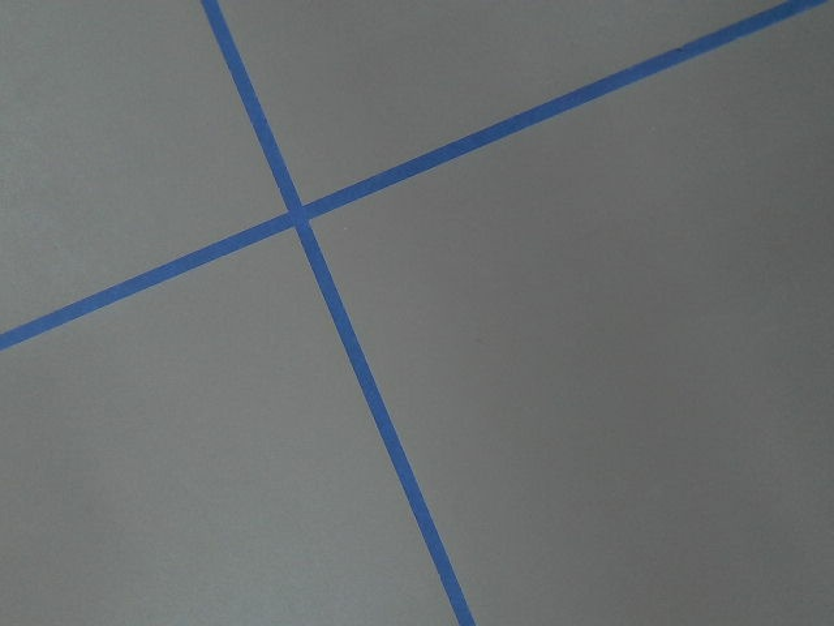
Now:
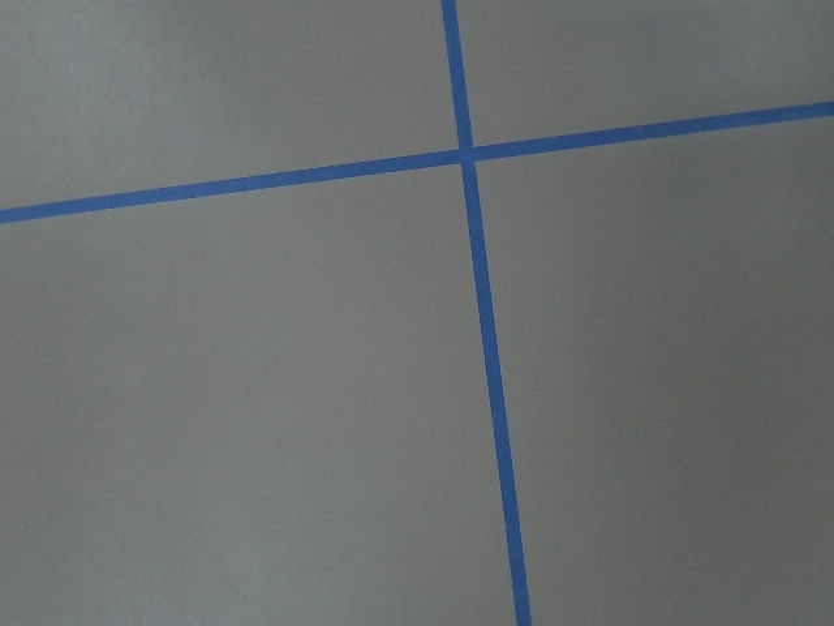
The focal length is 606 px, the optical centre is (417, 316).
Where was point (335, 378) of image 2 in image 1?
[232, 477]
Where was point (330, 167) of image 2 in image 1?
[164, 266]
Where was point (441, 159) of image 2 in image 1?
[273, 228]
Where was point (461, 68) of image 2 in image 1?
[268, 126]
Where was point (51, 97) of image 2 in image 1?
out of view
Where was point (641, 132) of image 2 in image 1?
[469, 143]
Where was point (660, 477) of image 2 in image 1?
[578, 487]
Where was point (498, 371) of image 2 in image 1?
[391, 425]
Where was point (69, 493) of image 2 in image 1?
out of view
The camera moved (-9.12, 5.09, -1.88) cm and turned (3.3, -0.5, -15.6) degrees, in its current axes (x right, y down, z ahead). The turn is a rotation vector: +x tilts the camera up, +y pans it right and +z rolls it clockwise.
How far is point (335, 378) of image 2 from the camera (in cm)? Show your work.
In image 1: (232, 477)
Lens distortion: small
Corrected for the turn = (232, 477) rotated by (-3.3, 0.5, 15.6) degrees = (193, 458)
Parallax in x = 193 - 335 = -142 px
Pixels from centre = 193 - 417 = -224 px
Depth = (focal length · move right - pixels from centre · move ahead) / parallax = (606 · (-9.12) - (-224) · (-1.88)) / (-142) = (-5526.72 - 421.12) / (-142) = -5947.84 / (-142) = 41.9 cm
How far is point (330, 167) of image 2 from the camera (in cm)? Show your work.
In image 1: (164, 266)
Lens distortion: small
Corrected for the turn = (164, 266) rotated by (-3.3, 0.5, 15.6) degrees = (189, 236)
Parallax in x = 189 - 330 = -141 px
Pixels from centre = 189 - 417 = -228 px
Depth = (focal length · move right - pixels from centre · move ahead) / parallax = (606 · (-9.12) - (-228) · (-1.88)) / (-141) = (-5526.72 - 428.64) / (-141) = -5955.36 / (-141) = 42.2 cm
